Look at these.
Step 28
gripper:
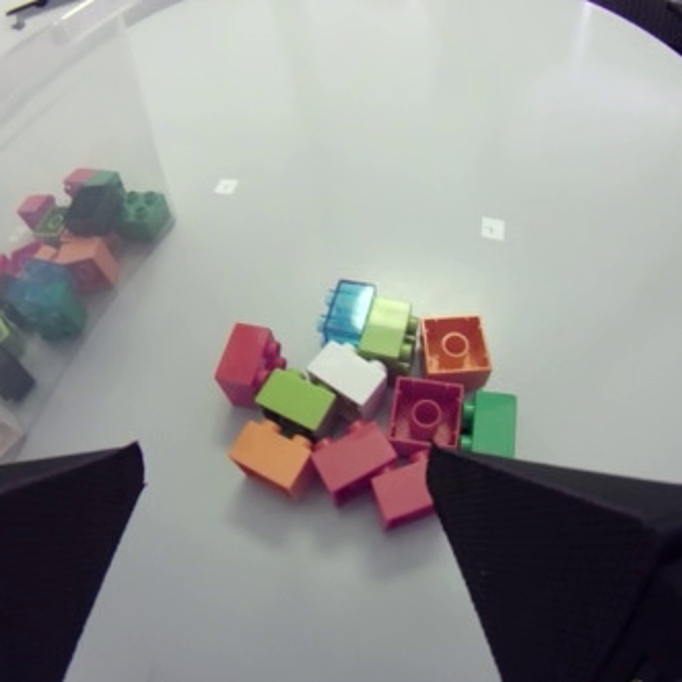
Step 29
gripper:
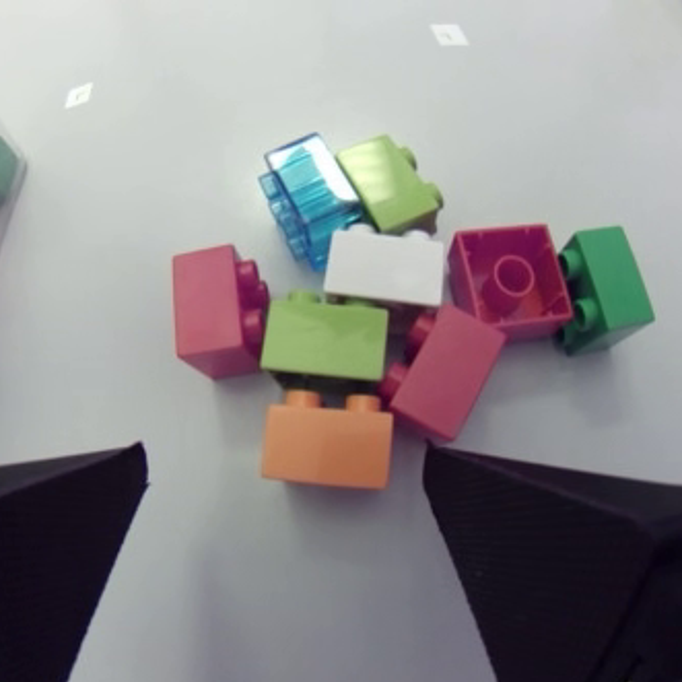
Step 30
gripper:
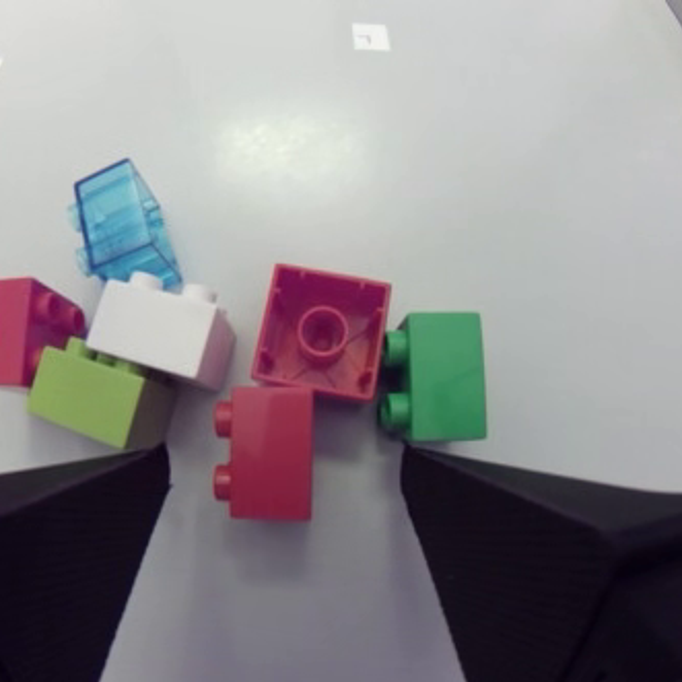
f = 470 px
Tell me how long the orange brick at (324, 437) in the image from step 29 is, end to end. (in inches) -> 1.2 inches, roughly.
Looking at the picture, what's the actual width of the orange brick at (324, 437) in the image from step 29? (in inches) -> Looks like 0.7 inches.
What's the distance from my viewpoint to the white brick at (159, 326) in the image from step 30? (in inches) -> Around 4.5 inches.
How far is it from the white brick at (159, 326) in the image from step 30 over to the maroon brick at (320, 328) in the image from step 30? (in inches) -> Straight line: 1.7 inches.
